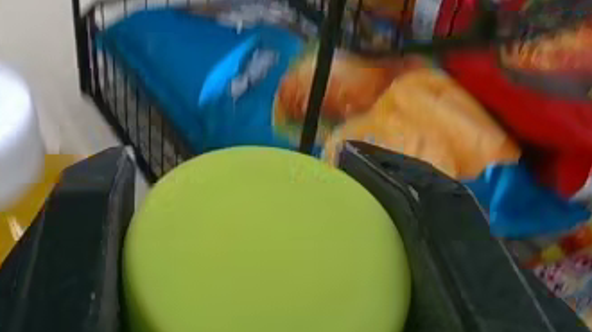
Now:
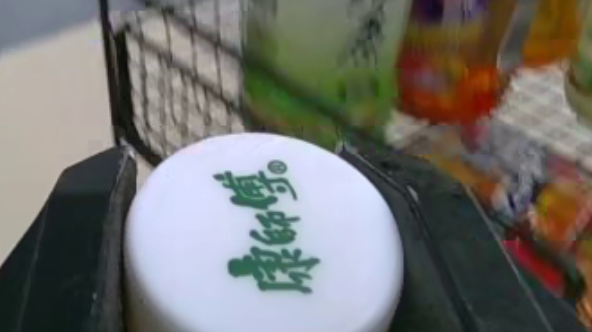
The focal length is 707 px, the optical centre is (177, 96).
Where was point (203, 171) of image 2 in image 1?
moved
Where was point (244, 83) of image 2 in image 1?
out of view
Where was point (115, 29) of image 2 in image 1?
out of view
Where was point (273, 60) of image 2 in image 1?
out of view
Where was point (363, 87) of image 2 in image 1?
out of view
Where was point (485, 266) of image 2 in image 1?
on the gripper
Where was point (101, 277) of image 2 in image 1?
on the gripper
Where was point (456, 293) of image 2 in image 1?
on the gripper
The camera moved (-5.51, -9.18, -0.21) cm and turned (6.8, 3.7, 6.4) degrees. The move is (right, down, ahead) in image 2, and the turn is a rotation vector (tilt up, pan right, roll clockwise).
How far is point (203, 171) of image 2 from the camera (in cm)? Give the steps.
Match in image 1: it moved, so can't triangulate
Depth by eye ≈ 8.8 cm
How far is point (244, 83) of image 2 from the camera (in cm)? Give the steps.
Match in image 1: out of view, so can't triangulate
Depth by eye ≈ 27.6 cm
